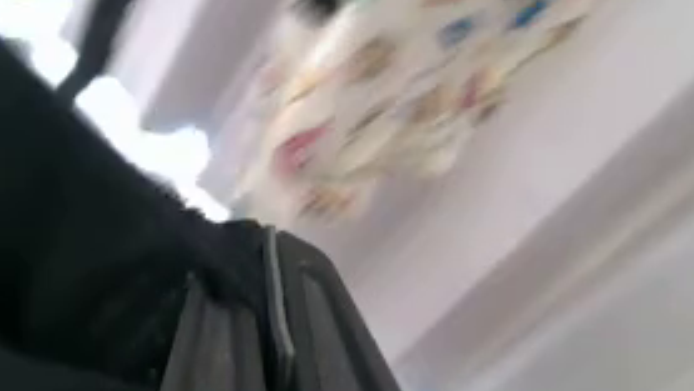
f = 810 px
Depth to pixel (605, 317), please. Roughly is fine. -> 1176 mm
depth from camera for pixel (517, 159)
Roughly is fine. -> 1191 mm
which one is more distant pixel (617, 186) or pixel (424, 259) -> pixel (424, 259)
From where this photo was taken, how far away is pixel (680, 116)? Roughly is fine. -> 1054 mm
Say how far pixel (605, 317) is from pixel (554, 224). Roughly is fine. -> 144 mm
